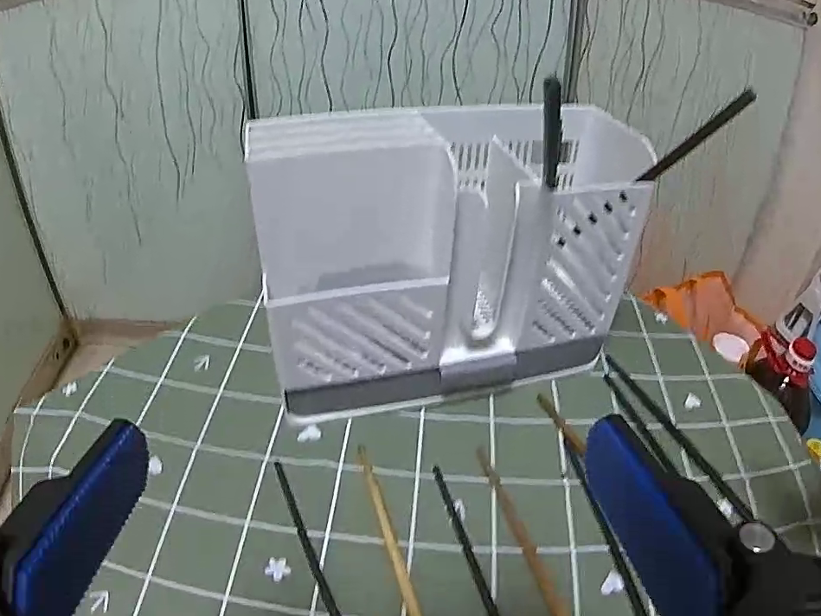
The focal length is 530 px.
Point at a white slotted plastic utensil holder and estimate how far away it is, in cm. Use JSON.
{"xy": [433, 259], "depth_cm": 30.4}
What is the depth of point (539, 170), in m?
0.362
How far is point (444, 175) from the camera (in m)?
0.275
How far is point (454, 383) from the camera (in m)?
0.351
